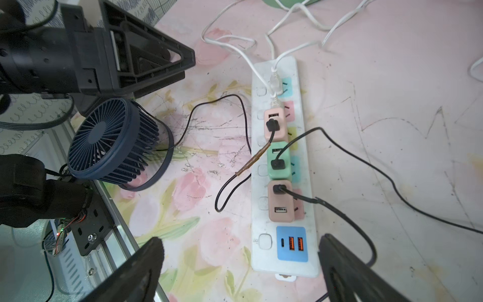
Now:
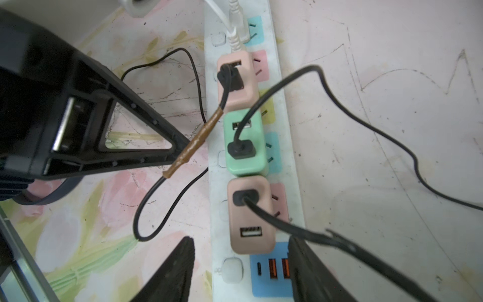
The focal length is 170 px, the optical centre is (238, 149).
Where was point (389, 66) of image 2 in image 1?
[384, 115]
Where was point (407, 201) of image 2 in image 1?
[391, 212]
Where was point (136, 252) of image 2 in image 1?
[196, 229]
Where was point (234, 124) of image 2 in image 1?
[273, 150]
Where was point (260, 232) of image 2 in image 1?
[286, 210]
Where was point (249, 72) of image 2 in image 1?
[283, 120]
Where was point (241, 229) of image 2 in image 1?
[275, 208]
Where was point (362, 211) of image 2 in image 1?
[358, 216]
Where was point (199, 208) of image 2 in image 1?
[241, 203]
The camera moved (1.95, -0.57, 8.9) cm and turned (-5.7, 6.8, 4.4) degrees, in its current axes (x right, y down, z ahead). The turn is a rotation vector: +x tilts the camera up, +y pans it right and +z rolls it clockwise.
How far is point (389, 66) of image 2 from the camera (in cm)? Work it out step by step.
In image 1: (384, 115)
Lens distortion: small, but non-square pixels can throw off triangulation
Depth: about 18.2 cm
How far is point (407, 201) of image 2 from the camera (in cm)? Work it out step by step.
In image 1: (391, 212)
Lens distortion: small
Without the rotation = (391, 212) rotated by (5.7, -6.8, -4.4) degrees = (358, 179)
Shift in x = 358 - 407 = -49 px
Pixels from centre = 358 - 238 = 120 px
Depth = (focal length * move right - pixels from centre * move ahead) / shift = (170 * 1.95 - 120 * 8.9) / (-49) = (331.5 - 1068) / (-49) = -736.5 / (-49) = 15.0 cm
